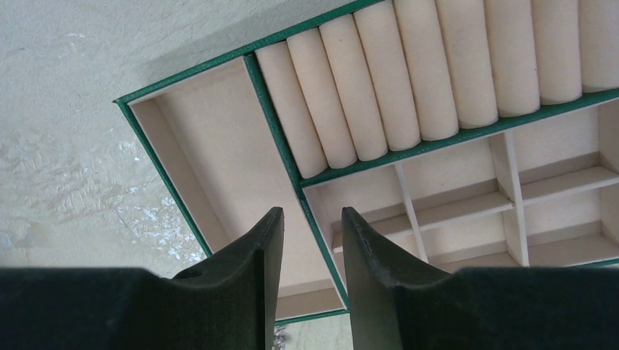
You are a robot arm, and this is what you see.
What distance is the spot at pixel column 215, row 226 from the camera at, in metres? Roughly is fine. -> roughly 0.19 meters
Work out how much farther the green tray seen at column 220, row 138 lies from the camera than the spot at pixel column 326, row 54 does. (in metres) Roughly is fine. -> roughly 0.04 meters
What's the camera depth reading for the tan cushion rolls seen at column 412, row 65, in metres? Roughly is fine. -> roughly 0.13 meters
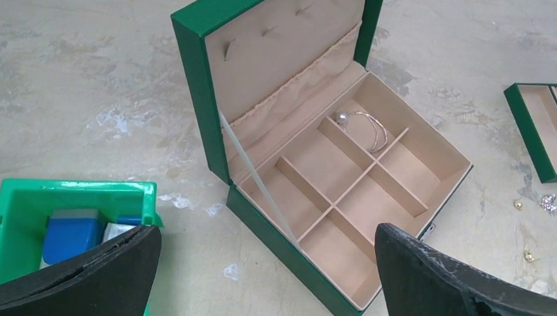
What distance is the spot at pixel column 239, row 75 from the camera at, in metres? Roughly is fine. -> roughly 0.30 meters
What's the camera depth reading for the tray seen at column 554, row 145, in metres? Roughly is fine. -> roughly 0.54 meters
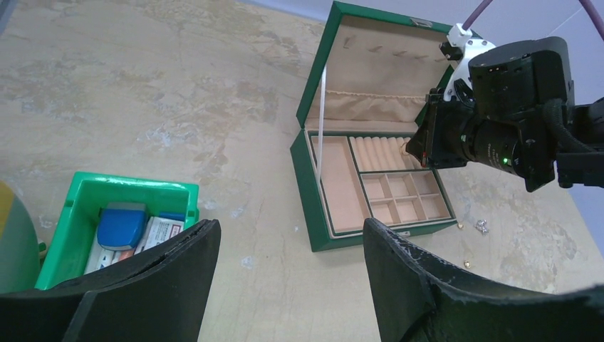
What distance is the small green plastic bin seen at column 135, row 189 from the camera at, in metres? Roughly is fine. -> roughly 0.32 meters
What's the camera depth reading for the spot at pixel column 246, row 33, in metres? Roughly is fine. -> roughly 0.59 meters
